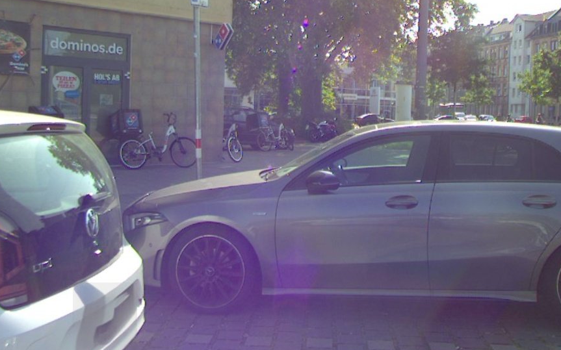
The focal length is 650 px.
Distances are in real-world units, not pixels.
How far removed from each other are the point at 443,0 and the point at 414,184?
35969mm

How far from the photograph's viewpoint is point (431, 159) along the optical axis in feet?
15.4

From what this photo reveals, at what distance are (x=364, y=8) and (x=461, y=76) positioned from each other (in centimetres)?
481

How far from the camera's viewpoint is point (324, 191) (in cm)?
472

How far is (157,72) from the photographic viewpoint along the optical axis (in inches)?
569

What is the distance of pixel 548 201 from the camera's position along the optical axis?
454 cm

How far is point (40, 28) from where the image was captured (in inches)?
495

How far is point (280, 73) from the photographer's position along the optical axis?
50127 mm

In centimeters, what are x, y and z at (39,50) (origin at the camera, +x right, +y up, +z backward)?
(-478, 238, -1262)

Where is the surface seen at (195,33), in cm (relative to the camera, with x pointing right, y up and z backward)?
(-200, 322, -1501)

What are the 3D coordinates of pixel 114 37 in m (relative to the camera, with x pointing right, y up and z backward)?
(-3.56, 2.84, -13.63)

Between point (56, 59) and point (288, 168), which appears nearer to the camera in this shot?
point (288, 168)

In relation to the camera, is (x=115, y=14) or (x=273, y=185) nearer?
(x=273, y=185)

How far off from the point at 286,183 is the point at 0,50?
30.8ft

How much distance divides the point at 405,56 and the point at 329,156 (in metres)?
36.7

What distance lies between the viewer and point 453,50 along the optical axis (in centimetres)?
2488

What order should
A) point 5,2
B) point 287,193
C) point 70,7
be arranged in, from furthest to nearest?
1. point 70,7
2. point 5,2
3. point 287,193

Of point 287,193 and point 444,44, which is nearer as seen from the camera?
point 287,193

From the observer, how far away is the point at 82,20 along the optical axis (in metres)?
13.1

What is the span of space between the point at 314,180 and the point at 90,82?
390 inches

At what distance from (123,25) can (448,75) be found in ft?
50.5

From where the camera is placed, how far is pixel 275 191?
4811 millimetres

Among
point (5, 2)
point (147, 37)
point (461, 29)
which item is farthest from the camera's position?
point (461, 29)
